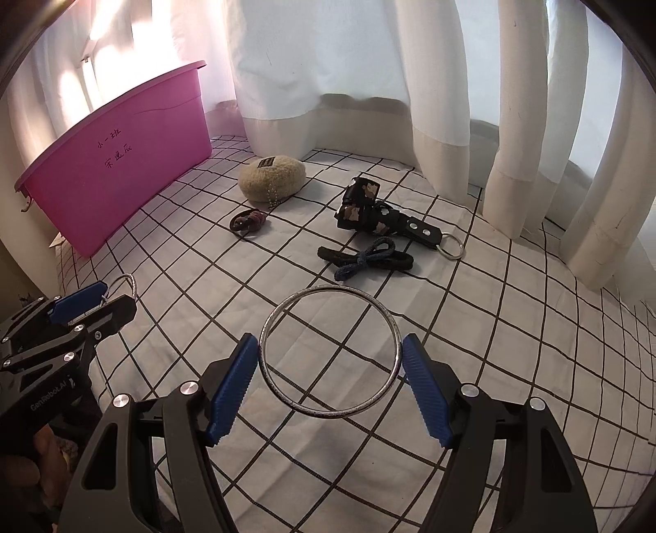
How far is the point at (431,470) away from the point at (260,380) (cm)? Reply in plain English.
Roughly 12.5 centimetres.
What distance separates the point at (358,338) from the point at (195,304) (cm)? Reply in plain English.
That's roughly 13.8 centimetres.
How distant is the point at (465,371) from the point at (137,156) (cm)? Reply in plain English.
It comes to 46.7 centimetres.
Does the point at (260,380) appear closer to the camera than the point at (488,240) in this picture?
Yes
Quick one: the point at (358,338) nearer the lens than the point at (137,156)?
Yes
